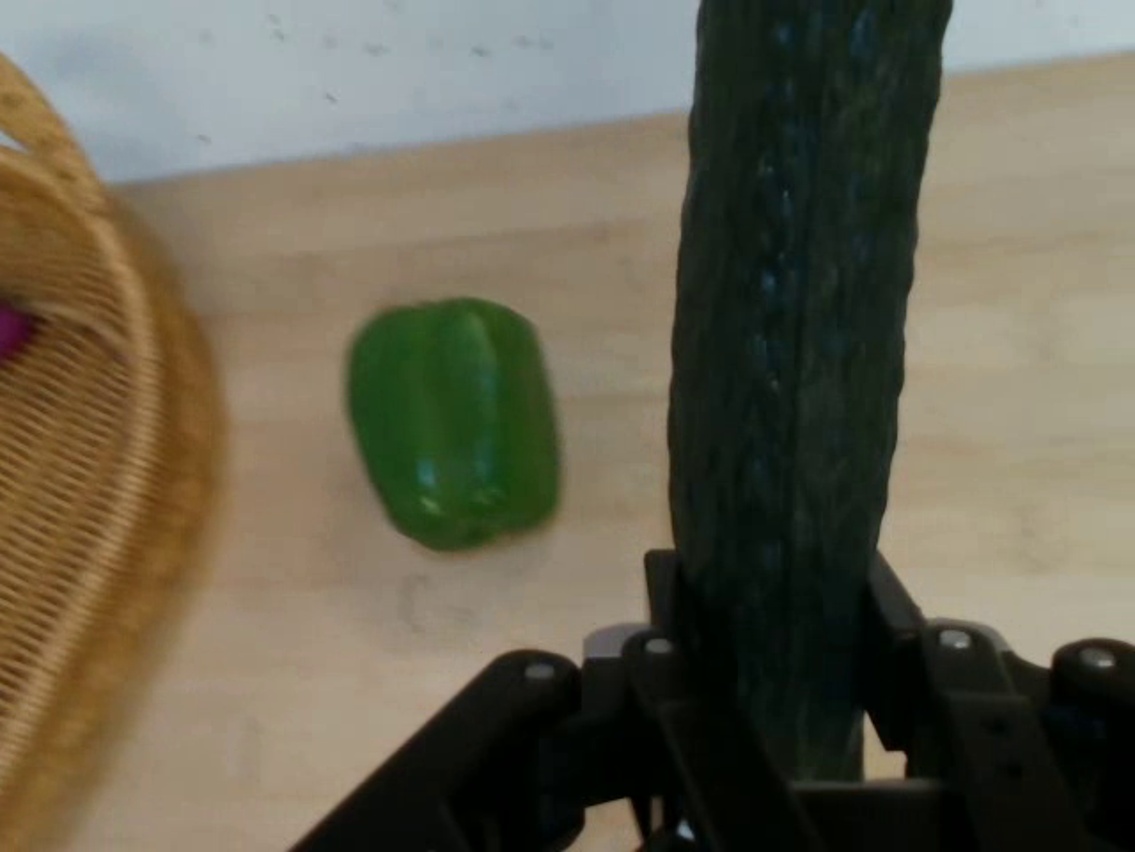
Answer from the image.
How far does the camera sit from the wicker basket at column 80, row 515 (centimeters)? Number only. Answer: 43.9
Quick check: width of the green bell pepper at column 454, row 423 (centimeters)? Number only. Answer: 7.5
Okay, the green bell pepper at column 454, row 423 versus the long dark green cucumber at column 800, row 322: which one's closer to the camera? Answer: long dark green cucumber
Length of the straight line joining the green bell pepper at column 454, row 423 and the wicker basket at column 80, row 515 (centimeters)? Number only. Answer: 18.1
